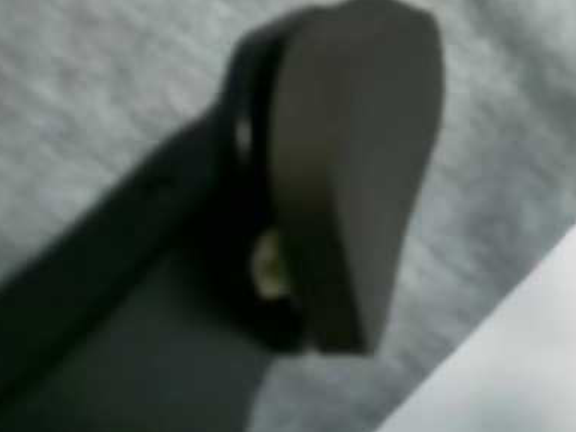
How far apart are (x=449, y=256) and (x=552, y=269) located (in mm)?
23

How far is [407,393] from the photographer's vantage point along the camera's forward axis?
167 millimetres

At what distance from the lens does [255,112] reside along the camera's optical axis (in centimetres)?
8.5

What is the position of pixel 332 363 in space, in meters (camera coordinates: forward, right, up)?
(0.166, 0.010, -0.028)

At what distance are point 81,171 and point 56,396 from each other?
95mm

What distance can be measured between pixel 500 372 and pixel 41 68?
103mm

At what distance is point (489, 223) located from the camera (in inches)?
6.36

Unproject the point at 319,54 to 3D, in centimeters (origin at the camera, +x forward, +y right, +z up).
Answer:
(8.4, 0.3, 1.6)

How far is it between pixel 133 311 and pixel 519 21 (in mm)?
107

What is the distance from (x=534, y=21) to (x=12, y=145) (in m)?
0.096

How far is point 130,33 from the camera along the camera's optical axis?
15.5 cm

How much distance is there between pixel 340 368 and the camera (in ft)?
0.545

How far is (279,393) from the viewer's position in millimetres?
167

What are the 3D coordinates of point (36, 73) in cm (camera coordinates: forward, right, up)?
(15.7, -4.1, 2.5)

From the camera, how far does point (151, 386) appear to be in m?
0.079

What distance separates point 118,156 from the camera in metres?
0.159

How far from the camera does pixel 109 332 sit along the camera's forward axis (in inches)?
2.84
